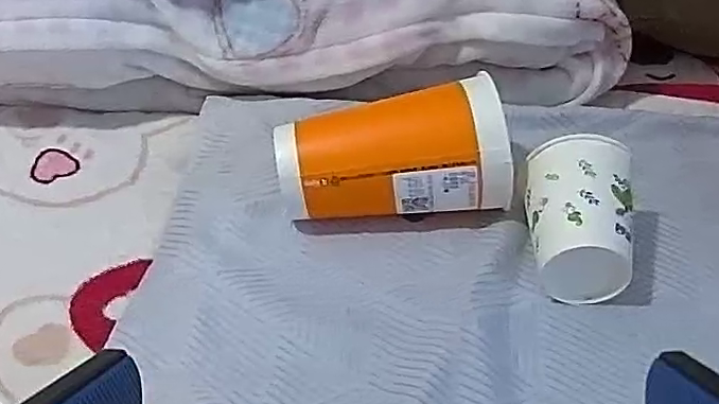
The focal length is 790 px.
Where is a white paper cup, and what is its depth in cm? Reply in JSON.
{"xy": [578, 195], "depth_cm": 42.2}
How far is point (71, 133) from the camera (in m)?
0.573
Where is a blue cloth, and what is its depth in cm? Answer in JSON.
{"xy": [366, 397], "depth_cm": 38.4}
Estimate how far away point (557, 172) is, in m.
0.440
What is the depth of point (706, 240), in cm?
47.4
